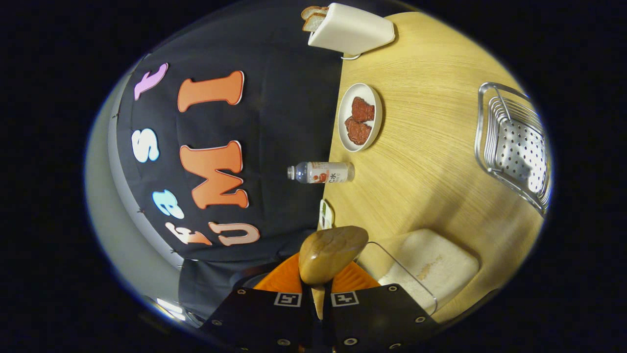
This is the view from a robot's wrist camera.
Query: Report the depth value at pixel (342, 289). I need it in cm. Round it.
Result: 8 cm.
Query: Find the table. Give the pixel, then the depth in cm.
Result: (431, 162), 20 cm
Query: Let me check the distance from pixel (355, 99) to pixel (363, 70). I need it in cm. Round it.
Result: 12 cm.
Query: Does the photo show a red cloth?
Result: Nope.
